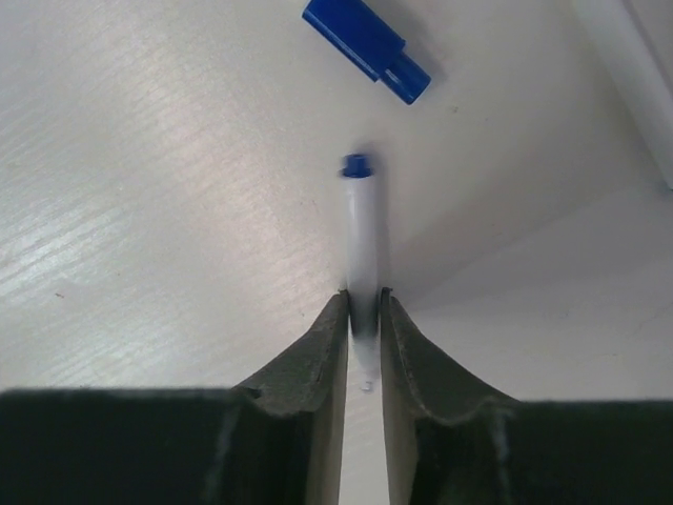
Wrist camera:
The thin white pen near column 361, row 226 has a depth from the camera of 13.5 centimetres.
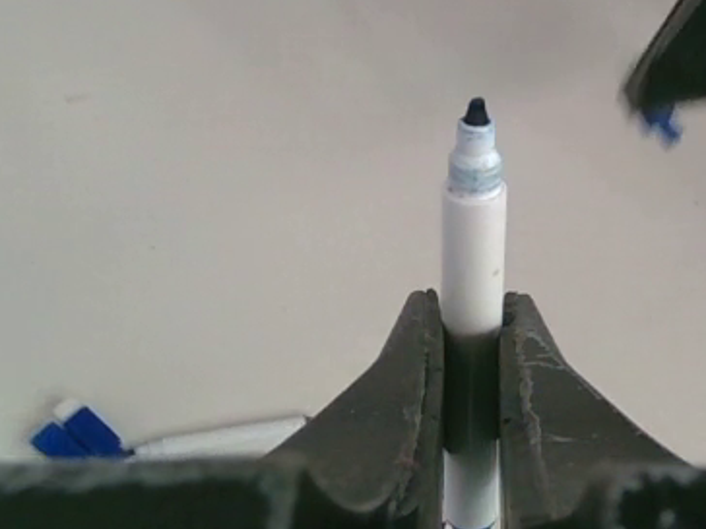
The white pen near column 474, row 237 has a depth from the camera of 11.5 centimetres.
